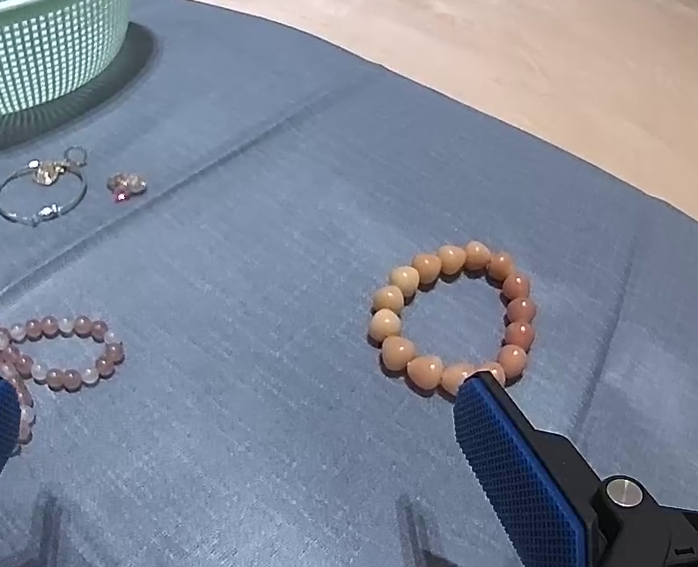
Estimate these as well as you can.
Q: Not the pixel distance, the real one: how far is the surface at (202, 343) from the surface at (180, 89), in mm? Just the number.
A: 177
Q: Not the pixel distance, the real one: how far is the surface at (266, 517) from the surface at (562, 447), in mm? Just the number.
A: 91
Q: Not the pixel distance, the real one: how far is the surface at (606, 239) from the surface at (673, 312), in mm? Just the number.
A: 52
